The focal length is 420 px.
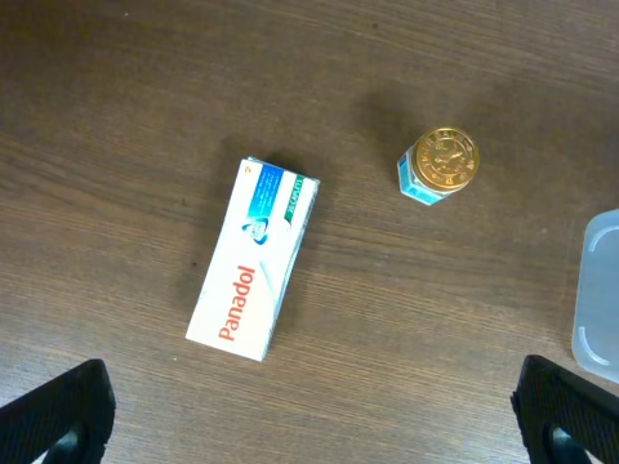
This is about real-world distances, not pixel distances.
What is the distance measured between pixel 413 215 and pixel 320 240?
0.07 m

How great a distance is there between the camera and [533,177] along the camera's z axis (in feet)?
0.99

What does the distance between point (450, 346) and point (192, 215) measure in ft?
0.66

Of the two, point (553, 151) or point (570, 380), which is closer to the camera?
point (570, 380)

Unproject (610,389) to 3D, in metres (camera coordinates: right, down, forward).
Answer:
(0.212, 0.111, 0.286)

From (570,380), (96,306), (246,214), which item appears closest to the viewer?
(570,380)

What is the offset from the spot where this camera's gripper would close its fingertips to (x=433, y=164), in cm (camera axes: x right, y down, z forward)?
(7.4, -7.5, 15.6)

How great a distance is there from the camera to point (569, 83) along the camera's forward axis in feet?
1.02

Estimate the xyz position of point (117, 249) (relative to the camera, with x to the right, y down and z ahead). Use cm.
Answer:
(-13.3, 1.2, 29.3)

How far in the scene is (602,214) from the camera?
0.918 ft

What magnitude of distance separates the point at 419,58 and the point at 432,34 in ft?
0.07

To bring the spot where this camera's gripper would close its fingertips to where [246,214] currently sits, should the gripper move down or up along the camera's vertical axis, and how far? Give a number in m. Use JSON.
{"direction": "up", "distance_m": 0.045}

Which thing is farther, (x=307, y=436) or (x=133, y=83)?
(x=133, y=83)

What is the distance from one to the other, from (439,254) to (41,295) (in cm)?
27.7

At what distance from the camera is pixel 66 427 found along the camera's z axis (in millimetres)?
79

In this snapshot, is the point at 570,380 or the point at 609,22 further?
the point at 609,22

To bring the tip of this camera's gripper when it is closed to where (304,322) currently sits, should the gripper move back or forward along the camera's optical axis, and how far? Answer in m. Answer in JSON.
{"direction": "forward", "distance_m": 0.195}

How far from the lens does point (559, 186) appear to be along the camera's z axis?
30.3 centimetres

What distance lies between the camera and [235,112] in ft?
1.00

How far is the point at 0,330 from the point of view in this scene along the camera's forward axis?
286 millimetres

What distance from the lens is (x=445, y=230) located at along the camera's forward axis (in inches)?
11.74

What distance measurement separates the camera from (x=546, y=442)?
0.272 feet

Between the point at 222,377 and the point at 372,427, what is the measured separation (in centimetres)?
10.8

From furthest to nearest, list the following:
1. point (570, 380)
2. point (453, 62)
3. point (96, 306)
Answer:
point (453, 62) → point (96, 306) → point (570, 380)

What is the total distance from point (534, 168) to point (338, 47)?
171 mm

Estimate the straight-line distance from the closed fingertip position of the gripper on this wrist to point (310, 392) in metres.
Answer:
0.20

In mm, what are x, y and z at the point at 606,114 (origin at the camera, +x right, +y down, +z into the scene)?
(225, -89, 309)
